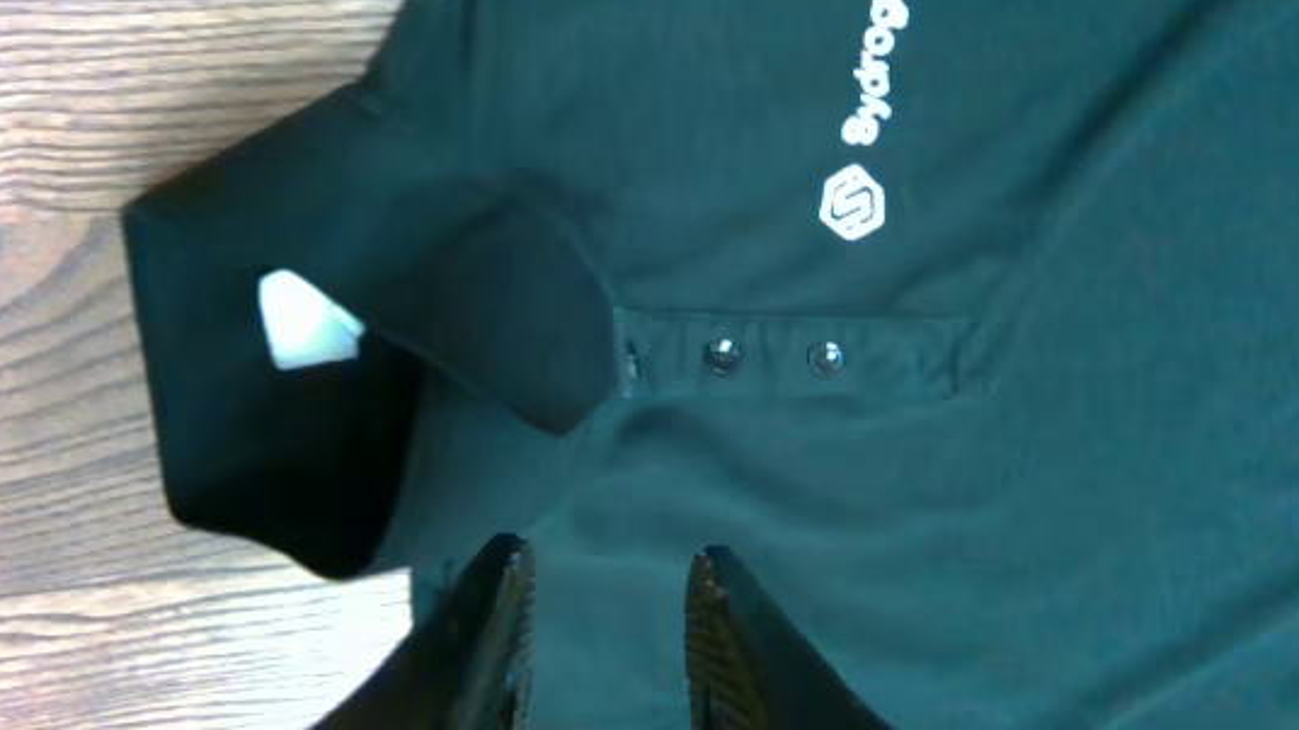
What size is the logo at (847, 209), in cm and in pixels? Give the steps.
Real span ≈ 2.3 cm
Edge pixels: (829, 228), (875, 182)
Span in pixels = √((875 - 829)² + (228 - 182)²) = 65 px
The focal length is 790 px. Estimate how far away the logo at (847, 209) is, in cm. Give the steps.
Distance = focal length · real span / span in pixels = 790 · 2.3 / 65 = 28.0 cm
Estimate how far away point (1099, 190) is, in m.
0.292
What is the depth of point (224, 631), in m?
0.273
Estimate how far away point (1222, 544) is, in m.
0.343
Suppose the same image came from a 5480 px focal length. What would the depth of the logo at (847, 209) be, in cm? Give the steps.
Distance = focal length · real span / span in pixels = 5480 · 2.3 / 65 = 193.9 cm
